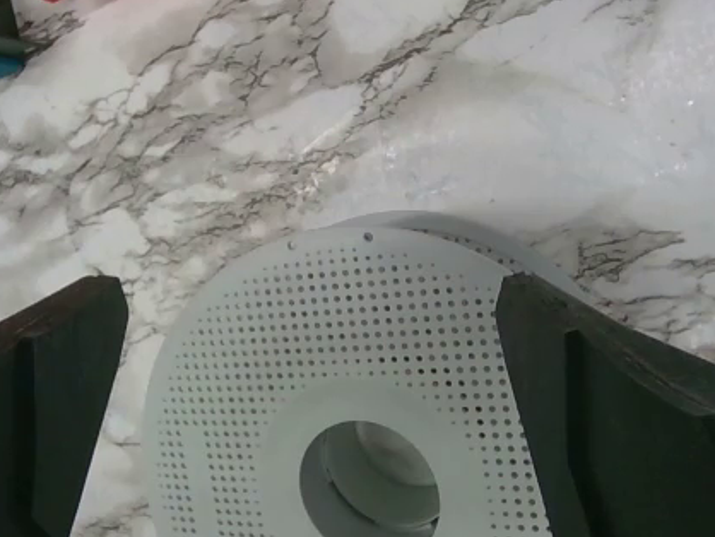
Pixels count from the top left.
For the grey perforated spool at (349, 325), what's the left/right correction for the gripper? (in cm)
Something like 1.1 cm to the right.
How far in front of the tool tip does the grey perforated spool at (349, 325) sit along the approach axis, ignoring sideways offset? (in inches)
It's 1.7 in.
